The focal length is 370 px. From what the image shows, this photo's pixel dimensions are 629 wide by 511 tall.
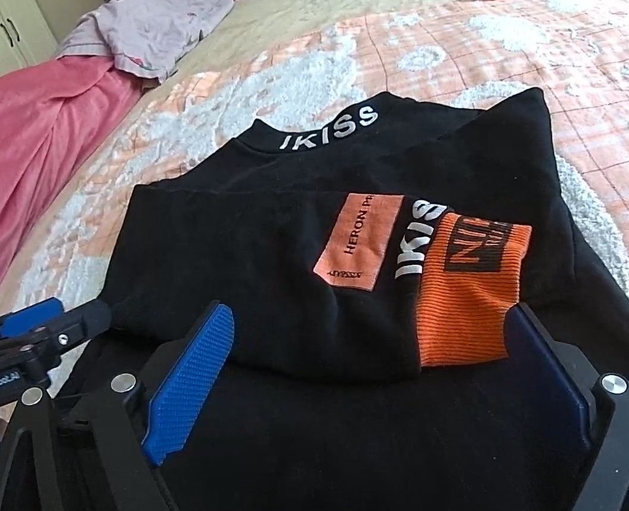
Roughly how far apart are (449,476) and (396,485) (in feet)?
0.077

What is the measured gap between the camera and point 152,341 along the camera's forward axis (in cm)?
24.3

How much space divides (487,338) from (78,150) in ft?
2.575

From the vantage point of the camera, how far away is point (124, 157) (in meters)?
0.508

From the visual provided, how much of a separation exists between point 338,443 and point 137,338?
0.172 metres

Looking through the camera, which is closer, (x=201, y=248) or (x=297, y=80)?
(x=201, y=248)

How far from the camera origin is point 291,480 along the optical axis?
0.156 m

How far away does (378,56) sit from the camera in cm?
40.7

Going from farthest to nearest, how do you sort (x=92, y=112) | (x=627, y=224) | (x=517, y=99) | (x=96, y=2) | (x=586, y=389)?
(x=96, y=2) > (x=92, y=112) > (x=517, y=99) > (x=627, y=224) > (x=586, y=389)

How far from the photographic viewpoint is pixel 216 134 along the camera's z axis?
0.423 metres

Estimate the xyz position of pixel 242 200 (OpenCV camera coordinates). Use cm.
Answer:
(-5.8, -4.2, 28.5)

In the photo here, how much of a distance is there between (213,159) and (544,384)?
34.1 centimetres

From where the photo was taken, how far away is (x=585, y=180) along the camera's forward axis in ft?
0.628

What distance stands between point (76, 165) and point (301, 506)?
748 mm

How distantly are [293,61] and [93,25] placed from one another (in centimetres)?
66.6

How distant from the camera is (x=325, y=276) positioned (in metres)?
0.218

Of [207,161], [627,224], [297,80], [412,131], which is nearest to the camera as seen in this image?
[627,224]

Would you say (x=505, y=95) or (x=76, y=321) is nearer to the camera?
(x=76, y=321)

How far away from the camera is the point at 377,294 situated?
19.6 centimetres

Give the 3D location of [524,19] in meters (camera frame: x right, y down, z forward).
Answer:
(0.277, -0.315, 0.357)

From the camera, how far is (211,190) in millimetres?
329

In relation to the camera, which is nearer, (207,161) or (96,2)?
(207,161)

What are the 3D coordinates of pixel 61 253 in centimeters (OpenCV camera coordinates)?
(-34.3, 1.0, 40.9)
